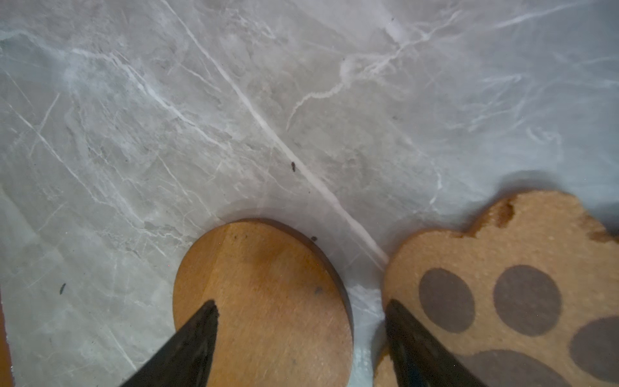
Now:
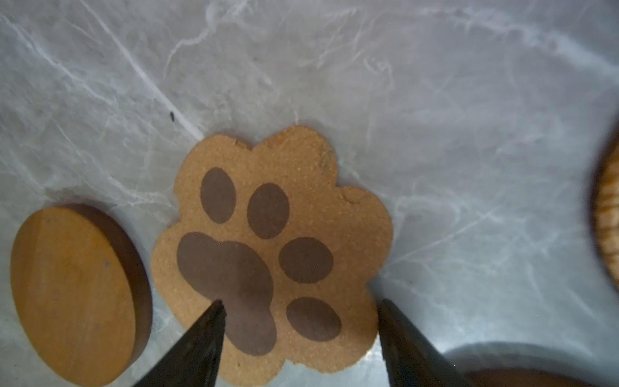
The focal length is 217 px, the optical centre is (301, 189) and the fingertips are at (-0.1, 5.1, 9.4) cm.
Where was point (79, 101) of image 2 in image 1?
[189, 143]
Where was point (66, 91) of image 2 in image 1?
[176, 132]
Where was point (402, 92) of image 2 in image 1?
[571, 163]
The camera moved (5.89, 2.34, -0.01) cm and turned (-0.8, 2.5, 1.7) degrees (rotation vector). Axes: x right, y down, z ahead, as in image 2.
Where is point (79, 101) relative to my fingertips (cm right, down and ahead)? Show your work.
Match in image 1: (189, 143)
Lens distortion: small
Corrected for the turn = (189, 143) rotated by (0.8, -2.5, -1.7) degrees = (175, 142)
Parallax in x = 175 − 79 = 96 px
Pixels from centre = 175 − 301 = -126 px
Depth = (focal length × move right − pixels from centre × move ahead) ÷ parallax = (217 × 5.89 − (-126) × (-0.01)) ÷ 96 = (1278.13 − 1.26) ÷ 96 = 1276.87 ÷ 96 = 13.3 cm
Right of the camera ≈ -13.6 cm
Down from the camera ≈ -5.1 cm
Offset = (right, down, depth) − fingertips = (-13.6, -5.1, 13.3) − (-0.1, 5.1, 9.4) = (-13.5, -10.2, 3.9) cm
Is that point where the fingertips would close? no
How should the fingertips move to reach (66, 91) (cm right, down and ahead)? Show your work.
Match in image 1: (176, 132)
Lens distortion: small
Corrected for the turn = (176, 132) rotated by (0.8, -2.5, -1.7) degrees = (161, 131)
Parallax in x = 161 − 66 = 95 px
Pixels from centre = 161 − 301 = -140 px
Depth = (focal length × move right − pixels from centre × move ahead) ÷ parallax = (217 × 5.89 − (-140) × (-0.01)) ÷ 95 = (1278.13 − 1.4) ÷ 95 = 1276.73 ÷ 95 = 13.4 cm
Right of the camera ≈ -14.6 cm
Down from the camera ≈ -5.7 cm
Offset = (right, down, depth) − fingertips = (-14.6, -5.7, 13.4) − (-0.1, 5.1, 9.4) = (-14.5, -10.8, 4.0) cm
Is that point where the fingertips would close? no
